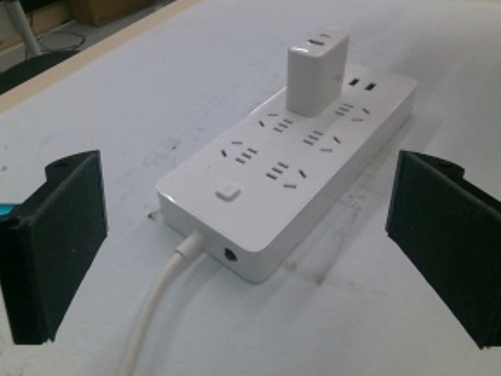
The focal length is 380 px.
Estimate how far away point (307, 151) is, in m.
0.251
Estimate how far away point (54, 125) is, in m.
0.367
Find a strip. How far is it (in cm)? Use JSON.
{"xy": [297, 168], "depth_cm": 23.9}
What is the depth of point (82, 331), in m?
0.203
